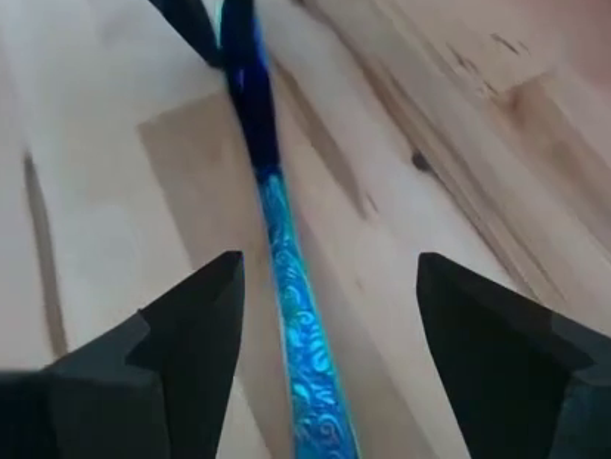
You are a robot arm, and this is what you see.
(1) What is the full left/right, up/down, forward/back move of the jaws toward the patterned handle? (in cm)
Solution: 0.2 centimeters to the left, 5.5 centimeters down and 1.5 centimeters forward in the hand's frame.
